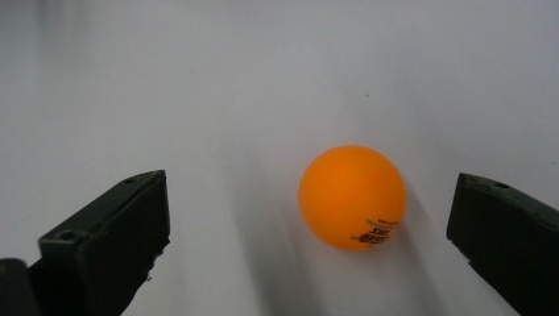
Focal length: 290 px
* **nearer item, the point at column 293, row 54 vs the ball located at column 352, row 196:** The ball located at column 352, row 196
* **the point at column 446, row 194 z distance from camera:** 128 mm
* **more remote of the point at column 260, row 169 and the point at column 100, row 291:** The point at column 260, row 169
* **distance from the point at column 100, row 291 to the ball located at column 352, row 196:** 73 mm
* **camera depth of the point at column 542, row 95:** 139 mm
* **the point at column 400, row 99 z-depth:** 149 mm
